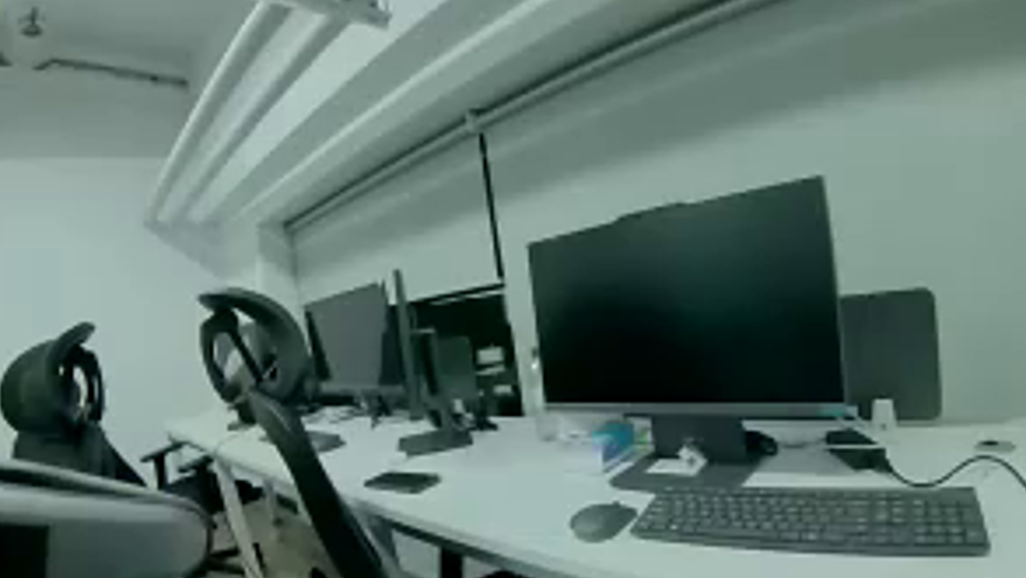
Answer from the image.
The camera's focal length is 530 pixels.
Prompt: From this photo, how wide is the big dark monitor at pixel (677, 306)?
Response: 0.318 meters

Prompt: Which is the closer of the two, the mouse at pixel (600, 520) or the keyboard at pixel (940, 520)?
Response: the keyboard

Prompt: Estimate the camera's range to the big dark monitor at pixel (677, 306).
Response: 0.801 meters

